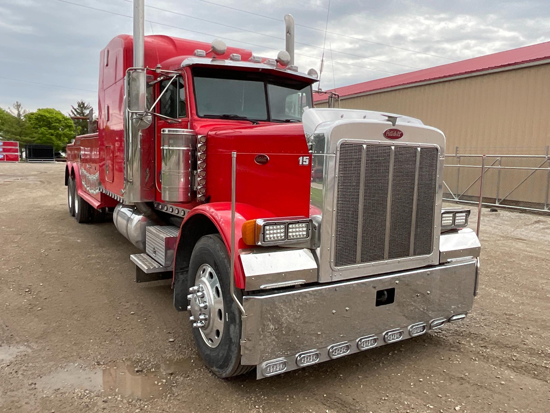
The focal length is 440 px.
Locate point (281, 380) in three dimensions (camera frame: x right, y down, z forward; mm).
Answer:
(52, 1310, 3336)

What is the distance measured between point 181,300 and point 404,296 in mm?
1963

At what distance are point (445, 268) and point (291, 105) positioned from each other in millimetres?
2375

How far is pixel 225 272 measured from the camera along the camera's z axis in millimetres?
3143

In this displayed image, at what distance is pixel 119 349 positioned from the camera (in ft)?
12.4

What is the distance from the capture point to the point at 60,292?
5.18m

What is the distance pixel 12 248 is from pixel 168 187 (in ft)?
14.7

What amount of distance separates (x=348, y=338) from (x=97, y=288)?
3483 mm

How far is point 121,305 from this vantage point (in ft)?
15.9

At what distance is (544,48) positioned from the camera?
579 inches

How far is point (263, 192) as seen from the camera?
361 cm

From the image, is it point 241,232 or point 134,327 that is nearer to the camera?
point 241,232

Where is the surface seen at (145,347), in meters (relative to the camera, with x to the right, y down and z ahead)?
(-1.13, 1.22, 3.84)

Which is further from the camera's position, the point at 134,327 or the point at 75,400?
the point at 134,327

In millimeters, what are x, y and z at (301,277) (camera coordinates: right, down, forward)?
(178, 471, 2953)

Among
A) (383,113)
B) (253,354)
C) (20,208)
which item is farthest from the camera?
(20,208)

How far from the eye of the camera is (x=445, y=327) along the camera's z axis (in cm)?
431

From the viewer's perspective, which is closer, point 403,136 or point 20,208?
point 403,136

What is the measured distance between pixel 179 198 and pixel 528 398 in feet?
10.8

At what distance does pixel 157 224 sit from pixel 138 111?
1.69 meters

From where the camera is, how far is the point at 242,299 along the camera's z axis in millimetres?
2869

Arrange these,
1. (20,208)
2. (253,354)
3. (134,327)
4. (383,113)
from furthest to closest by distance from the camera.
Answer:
(20,208) > (134,327) > (383,113) > (253,354)

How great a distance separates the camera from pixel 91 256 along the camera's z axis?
686cm
